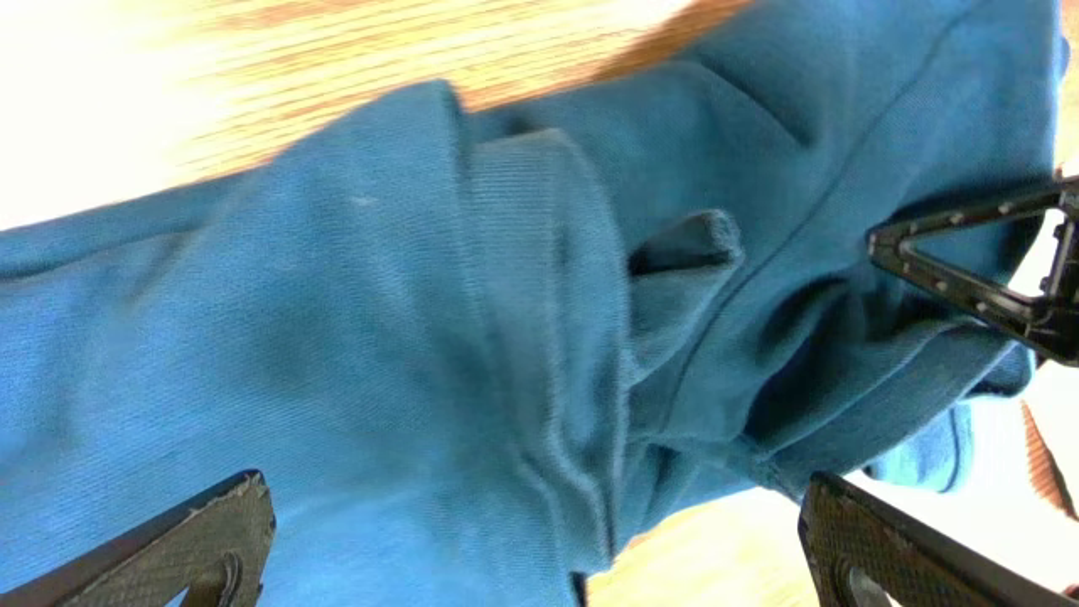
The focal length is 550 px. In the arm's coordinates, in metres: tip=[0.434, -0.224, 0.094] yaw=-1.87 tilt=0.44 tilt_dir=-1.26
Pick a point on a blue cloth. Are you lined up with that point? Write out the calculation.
Blue cloth: at (477, 353)
Where the gripper would land: (429, 342)
Gap right in the image ≈ 0.004 m
Gap up in the image ≈ 0.011 m, ignoring height (the point only appears below the landing spot because of the viewpoint)
Image right, in the arm's axes = (cos(yaw), sin(yaw)) = (cos(-1.87), sin(-1.87)) = (-0.295, -0.956)
Image up, in the arm's axes = (-sin(yaw), cos(yaw)) = (0.956, -0.295)
Move = gap right × image right + gap up × image up = 0.004 × (-0.295, -0.956) + 0.011 × (0.956, -0.295) = (0.009, -0.007) m
Target = tip + move = (0.434, -0.224) + (0.009, -0.007) = (0.443, -0.231) m
Distance to move = √(0.009² + (-0.007)²) = 0.011 m
Lined up (within 0.02 m)? 0.011 < 0.02, so yes
